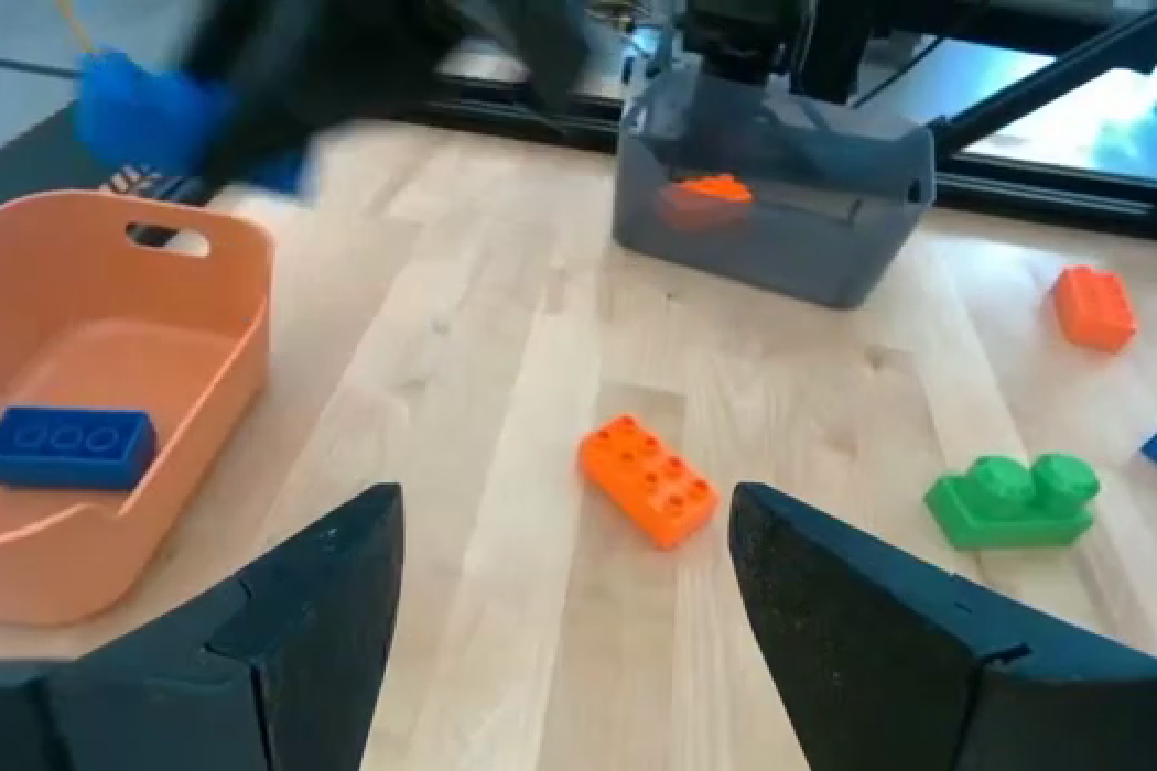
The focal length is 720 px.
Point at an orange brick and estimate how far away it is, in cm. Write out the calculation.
Position in the image: (649, 479)
Opposite edges: (593, 431), (699, 530)
Size in pixels = √((699 − 593)² + (530 − 431)²) = 145 px
Real size ≈ 6.8 cm
Depth = focal length × real size / size in pixels = 720 × 6.8 / 145 = 33.8 cm
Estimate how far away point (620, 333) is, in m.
0.44
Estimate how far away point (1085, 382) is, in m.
0.43
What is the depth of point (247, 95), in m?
0.21
